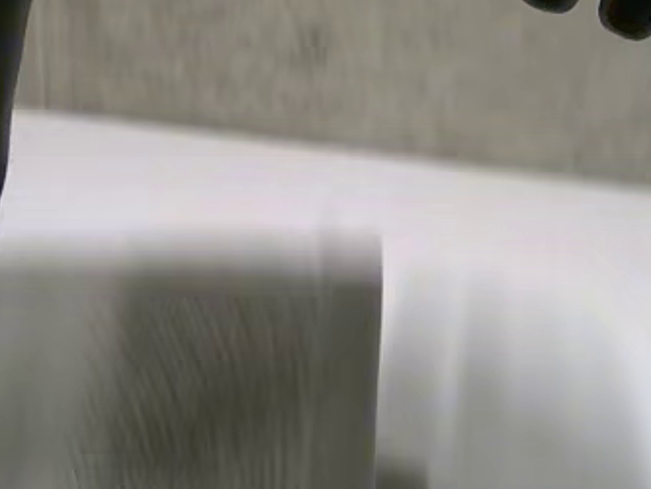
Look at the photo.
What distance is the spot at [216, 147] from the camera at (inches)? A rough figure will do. Roughly 21 in.
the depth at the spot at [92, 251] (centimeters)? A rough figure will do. Roughly 38 cm.
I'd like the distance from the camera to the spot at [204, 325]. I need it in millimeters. Roughly 332 mm.
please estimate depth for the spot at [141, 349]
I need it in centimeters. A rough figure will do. Roughly 32 cm.
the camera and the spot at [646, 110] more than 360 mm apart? Yes.
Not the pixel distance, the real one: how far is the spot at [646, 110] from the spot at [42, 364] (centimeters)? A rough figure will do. Roughly 40 cm.
